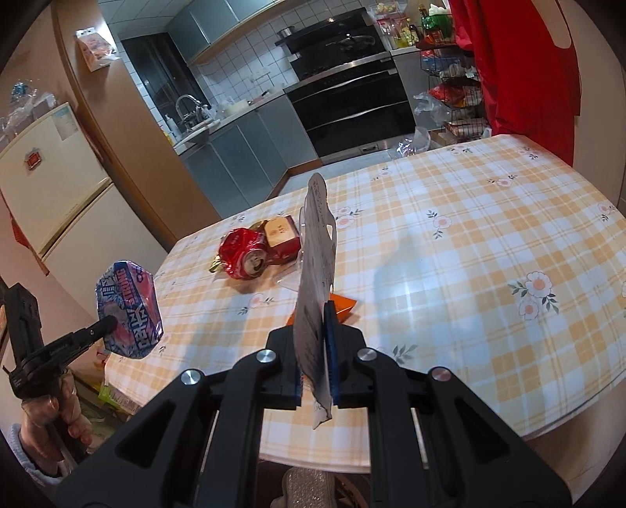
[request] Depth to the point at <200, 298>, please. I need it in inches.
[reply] It's roughly 18.1 in from the lens.
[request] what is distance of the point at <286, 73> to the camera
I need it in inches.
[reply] Approximately 77.2 in.
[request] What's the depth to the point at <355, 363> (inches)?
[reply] About 2.8 in.
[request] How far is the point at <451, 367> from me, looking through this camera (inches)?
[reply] I'd say 7.2 in.
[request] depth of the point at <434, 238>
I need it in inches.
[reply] 12.3 in, roughly.
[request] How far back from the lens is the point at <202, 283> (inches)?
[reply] 19.6 in or so.
